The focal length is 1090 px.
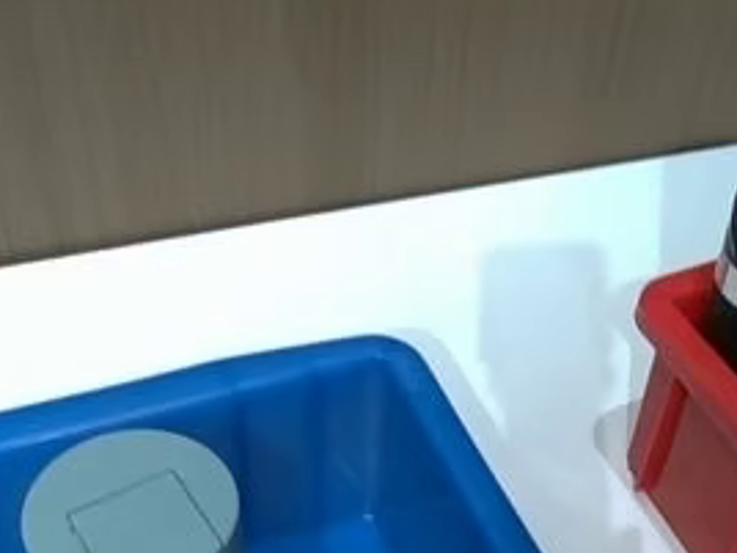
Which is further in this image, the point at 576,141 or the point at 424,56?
the point at 576,141

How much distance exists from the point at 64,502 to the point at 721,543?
0.196 m

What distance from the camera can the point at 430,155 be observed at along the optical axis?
487 millimetres

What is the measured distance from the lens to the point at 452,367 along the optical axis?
411mm

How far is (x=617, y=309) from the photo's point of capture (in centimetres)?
44.3

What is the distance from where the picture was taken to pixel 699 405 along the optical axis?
32.3cm

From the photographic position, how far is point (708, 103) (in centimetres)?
52.4

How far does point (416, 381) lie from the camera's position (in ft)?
0.979

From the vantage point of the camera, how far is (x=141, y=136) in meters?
0.433

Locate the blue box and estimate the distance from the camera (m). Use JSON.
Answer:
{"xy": [490, 496], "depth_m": 0.267}

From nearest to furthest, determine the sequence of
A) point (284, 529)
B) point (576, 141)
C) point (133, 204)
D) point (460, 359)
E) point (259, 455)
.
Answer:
1. point (259, 455)
2. point (284, 529)
3. point (460, 359)
4. point (133, 204)
5. point (576, 141)

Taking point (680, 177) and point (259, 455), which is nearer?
point (259, 455)

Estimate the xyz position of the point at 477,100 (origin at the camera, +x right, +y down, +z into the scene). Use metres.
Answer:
(0.046, -0.075, 0.479)

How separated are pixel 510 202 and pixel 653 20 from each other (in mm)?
97

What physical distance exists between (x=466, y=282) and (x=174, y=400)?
18.9 centimetres

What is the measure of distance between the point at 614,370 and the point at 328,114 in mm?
156

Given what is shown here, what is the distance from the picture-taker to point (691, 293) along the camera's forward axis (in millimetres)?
332

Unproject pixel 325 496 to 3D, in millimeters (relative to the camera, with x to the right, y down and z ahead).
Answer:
(-13, 68, 329)
